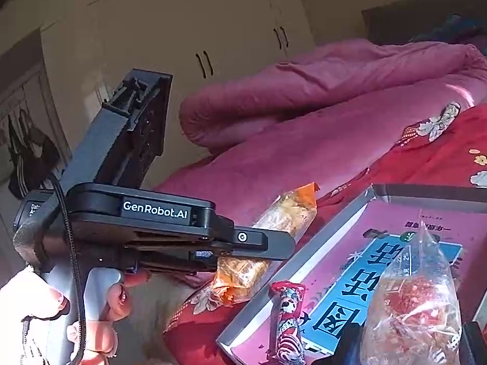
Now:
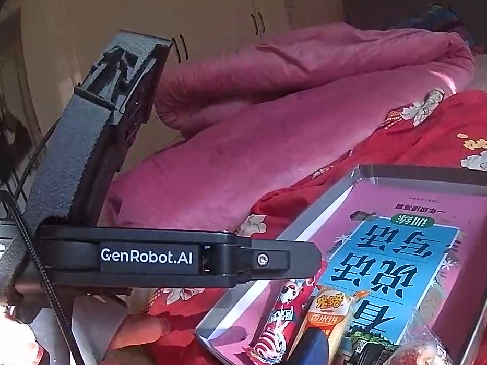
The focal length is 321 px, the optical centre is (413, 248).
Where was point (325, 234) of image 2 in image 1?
[339, 252]
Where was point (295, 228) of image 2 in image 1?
[311, 245]
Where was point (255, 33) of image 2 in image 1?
[278, 47]
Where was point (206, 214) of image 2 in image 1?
hidden
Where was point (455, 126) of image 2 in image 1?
[468, 141]
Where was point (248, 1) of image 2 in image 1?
[270, 16]
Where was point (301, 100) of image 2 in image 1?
[321, 118]
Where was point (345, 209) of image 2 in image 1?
[358, 228]
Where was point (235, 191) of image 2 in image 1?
[257, 210]
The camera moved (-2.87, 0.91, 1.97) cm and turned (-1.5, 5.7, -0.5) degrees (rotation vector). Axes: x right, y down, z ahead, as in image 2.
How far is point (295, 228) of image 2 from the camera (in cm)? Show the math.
Same point in image 1: (311, 245)
Lens distortion: too large to triangulate
Estimated depth ≈ 33.9 cm
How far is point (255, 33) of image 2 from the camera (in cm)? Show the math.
Same point in image 1: (278, 47)
Lens distortion: too large to triangulate
Estimated depth ≈ 197.5 cm
